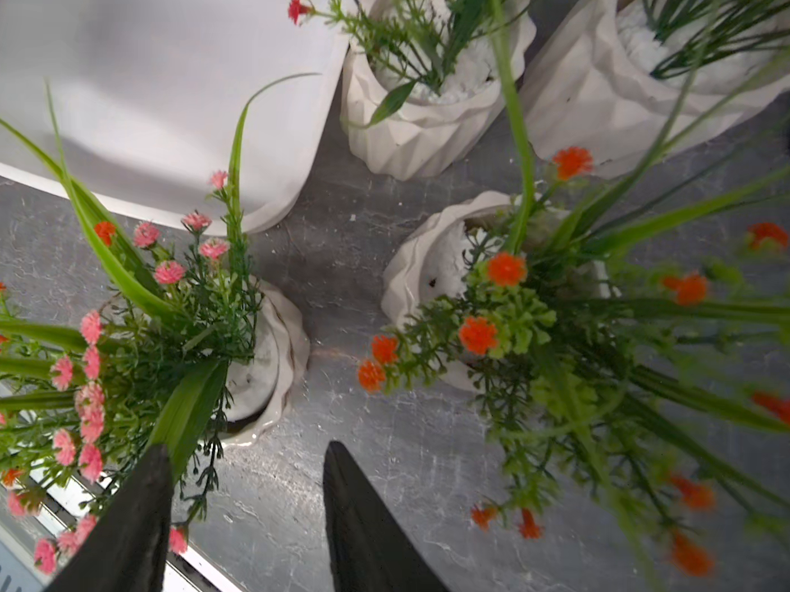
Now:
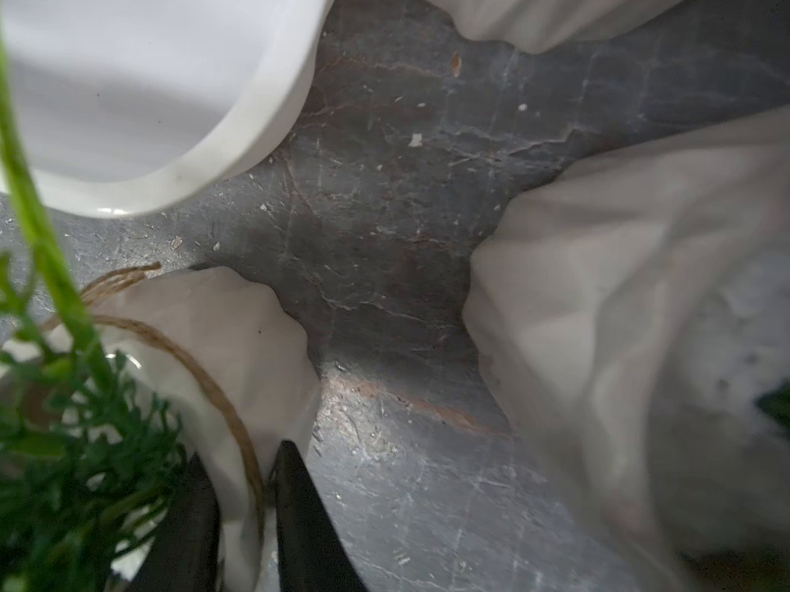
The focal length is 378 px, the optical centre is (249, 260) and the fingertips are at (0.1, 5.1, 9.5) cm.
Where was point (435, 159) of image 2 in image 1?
[362, 227]
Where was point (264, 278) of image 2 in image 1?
[274, 291]
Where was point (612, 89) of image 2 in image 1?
[437, 197]
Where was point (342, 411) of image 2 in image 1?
[321, 367]
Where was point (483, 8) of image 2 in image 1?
[377, 159]
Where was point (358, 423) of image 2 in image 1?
[330, 374]
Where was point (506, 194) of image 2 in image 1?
[396, 244]
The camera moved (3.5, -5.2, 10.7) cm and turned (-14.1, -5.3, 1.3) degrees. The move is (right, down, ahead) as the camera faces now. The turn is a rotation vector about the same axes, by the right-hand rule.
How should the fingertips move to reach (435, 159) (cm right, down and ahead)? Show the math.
In image 1: (362, 227)
Lens distortion: small
Without the rotation = (362, 227) rotated by (14.1, 5.3, -1.3) degrees = (407, 123)
Parallax in y = 123 − 159 = -36 px
Pixels from centre = 123 − 260 = -137 px
Depth = (focal length × move down − pixels from centre × move ahead) ÷ parallax = (378 × (-5.2) − (-137) × 10.7) ÷ (-36) = (-1965.6 − (-1465.9)) ÷ (-36) = -499.7 ÷ (-36) = 13.9 cm
Right of the camera ≈ 6.8 cm
Down from the camera ≈ -3.5 cm
From the fingertips = (right, down, depth) − fingertips = (6.8, -3.5, 13.9) − (0.1, 5.1, 9.5) = (6.7, -8.6, 4.4) cm
Between the fingers? no
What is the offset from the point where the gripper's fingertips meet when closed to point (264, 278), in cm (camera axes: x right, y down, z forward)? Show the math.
In image 1: (274, 291)
Lens distortion: small
Without the rotation = (274, 291) rotated by (14.1, 5.3, -1.3) degrees = (310, 196)
Parallax in y = 196 − 278 = -82 px
Pixels from centre = 196 − 260 = -64 px
Depth = (focal length × move down − pixels from centre × move ahead) ÷ parallax = (378 × (-5.2) − (-64) × 10.7) ÷ (-82) = (-1965.6 − (-684.8)) ÷ (-82) = -1280.8 ÷ (-82) = 15.6 cm
Right of the camera = (x − centre x) × depth ÷ focal length = (264 − 249) × 15.6 ÷ 378 = 0.6 cm
Down from the camera = (y − centre y) × depth ÷ focal length = (278 − 260) × 15.6 ÷ 378 = 0.7 cm
From the fingertips = (right, down, depth) − fingertips = (0.6, 0.7, 15.6) − (0.1, 5.1, 9.5) = (0.5, -4.4, 6.1) cm
Between the fingers? no
